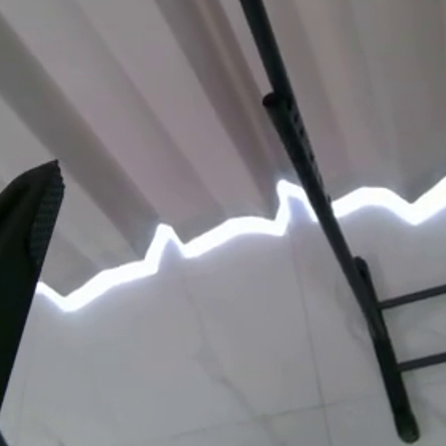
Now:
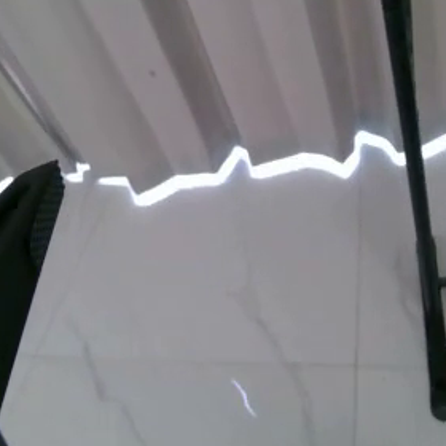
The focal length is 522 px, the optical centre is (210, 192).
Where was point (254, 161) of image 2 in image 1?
[183, 239]
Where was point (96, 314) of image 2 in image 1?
[56, 439]
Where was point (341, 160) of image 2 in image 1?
[271, 217]
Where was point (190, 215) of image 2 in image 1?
[130, 307]
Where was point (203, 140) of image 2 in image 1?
[121, 234]
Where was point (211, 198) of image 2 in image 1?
[148, 284]
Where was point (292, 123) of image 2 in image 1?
[212, 197]
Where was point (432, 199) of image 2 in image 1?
[360, 248]
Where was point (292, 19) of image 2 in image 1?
[191, 109]
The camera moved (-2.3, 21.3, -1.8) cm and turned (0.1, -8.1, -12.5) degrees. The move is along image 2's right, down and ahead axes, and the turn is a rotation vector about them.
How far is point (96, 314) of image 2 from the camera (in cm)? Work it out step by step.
Same point in image 1: (56, 439)
Lens distortion: small
Without the rotation = (56, 439) rotated by (-0.1, 8.1, 12.5) degrees = (85, 401)
Shift in y = 401 - 314 = 87 px
Pixels from centre = 401 - 192 = 209 px
Depth = (focal length * move down - pixels from centre * move ahead) / shift = (522 * 21.3 - 209 * (-1.8)) / 87 = (11118.6 - (-376.2)) / 87 = 11494.8 / 87 = 132.1 cm
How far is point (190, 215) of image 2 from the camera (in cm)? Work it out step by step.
Same point in image 1: (130, 307)
Lens distortion: small
Without the rotation = (130, 307) rotated by (-0.1, 8.1, 12.5) degrees = (181, 294)
Shift in y = 294 - 215 = 79 px
Pixels from centre = 294 - 192 = 102 px
Depth = (focal length * move down - pixels from centre * move ahead) / shift = (522 * 21.3 - 102 * (-1.8)) / 79 = (11118.6 - (-183.6)) / 79 = 11302.2 / 79 = 143.1 cm
